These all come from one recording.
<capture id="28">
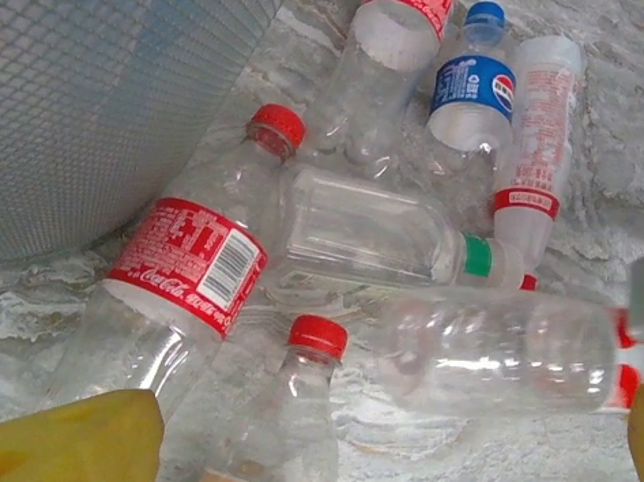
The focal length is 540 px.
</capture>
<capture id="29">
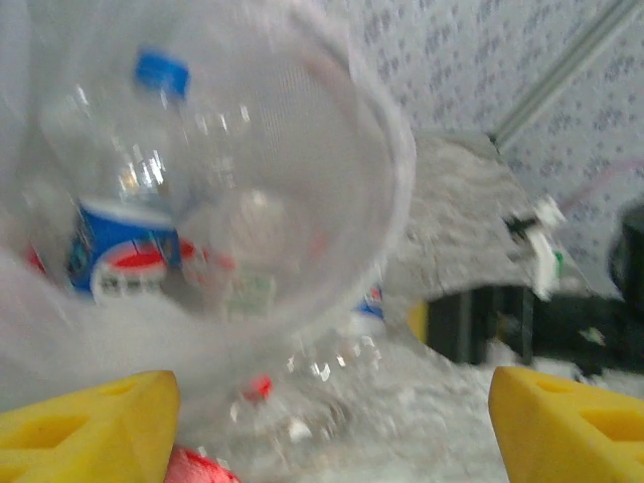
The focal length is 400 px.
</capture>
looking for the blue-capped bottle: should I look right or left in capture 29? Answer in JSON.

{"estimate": "left"}

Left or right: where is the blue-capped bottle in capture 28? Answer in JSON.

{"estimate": "right"}

